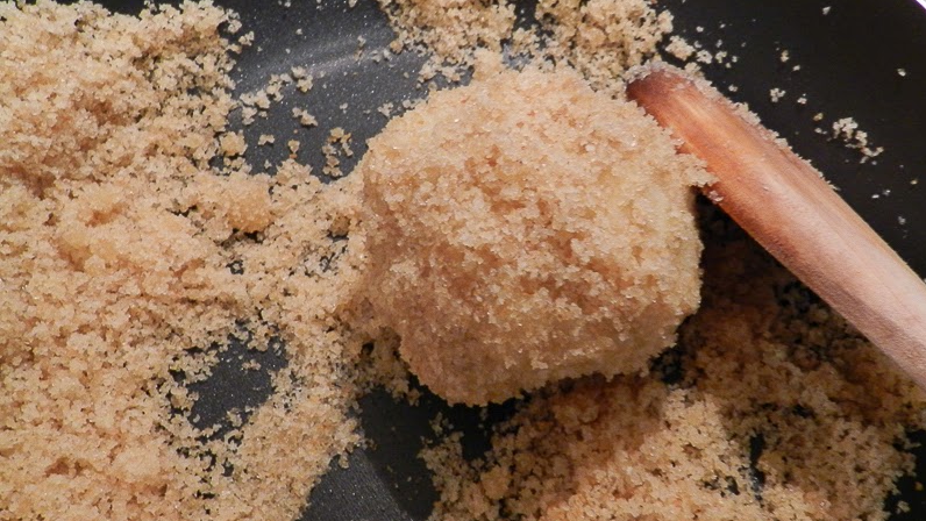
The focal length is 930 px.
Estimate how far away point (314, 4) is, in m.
0.221
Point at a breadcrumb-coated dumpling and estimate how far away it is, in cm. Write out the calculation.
Position in the image: (528, 234)
Opposite edges: (368, 241), (696, 227)
Span in the image = √((696 − 368)² + (241 − 227)²) = 328 px
True span ≈ 6.2 cm
Distance from the camera = focal length × true span / span in the image = 930 × 6.2 / 328 = 17.6 cm
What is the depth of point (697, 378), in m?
0.199
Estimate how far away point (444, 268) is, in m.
0.174
